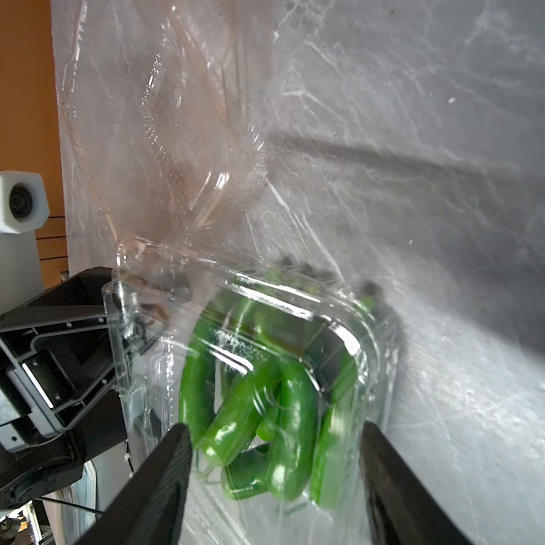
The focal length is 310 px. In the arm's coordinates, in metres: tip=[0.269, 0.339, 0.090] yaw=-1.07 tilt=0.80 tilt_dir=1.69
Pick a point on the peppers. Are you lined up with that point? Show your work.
Peppers: at (271, 400)
Spot straight below the gripper: (380, 359)
Offset right in the picture ~ -0.031 m
Offset up in the picture ~ -0.016 m
Picture right, in the arm's axes = (cos(yaw), sin(yaw)) = (cos(-1.07), sin(-1.07)) = (0.480, -0.877)
Picture up, in the arm's axes = (-sin(yaw), cos(yaw)) = (0.877, 0.480)
Move = offset right * picture right + offset up * picture up = -0.031 * (0.480, -0.877) + (-0.016) * (0.877, 0.480) = (-0.029, 0.020) m
New position = tip + move = (0.269, 0.339) + (-0.029, 0.020) = (0.240, 0.359) m
Distance to move = sqrt((-0.029)**2 + 0.020**2) = 0.035 m
Lined up (within 0.02 m)? 0.035 >= 0.02, so no
